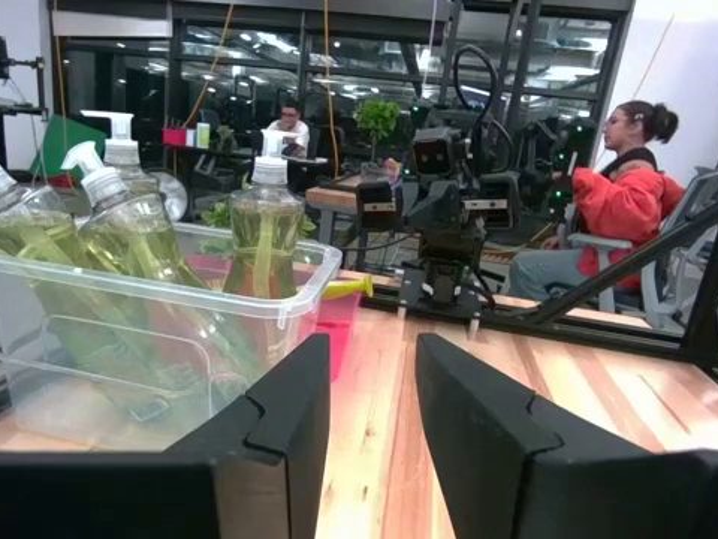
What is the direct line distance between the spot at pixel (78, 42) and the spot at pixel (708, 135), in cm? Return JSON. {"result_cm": 590.6}
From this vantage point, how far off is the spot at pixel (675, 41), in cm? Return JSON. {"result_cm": 376.9}
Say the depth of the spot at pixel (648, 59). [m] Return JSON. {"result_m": 3.896}
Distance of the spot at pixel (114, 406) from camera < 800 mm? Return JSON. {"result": true}
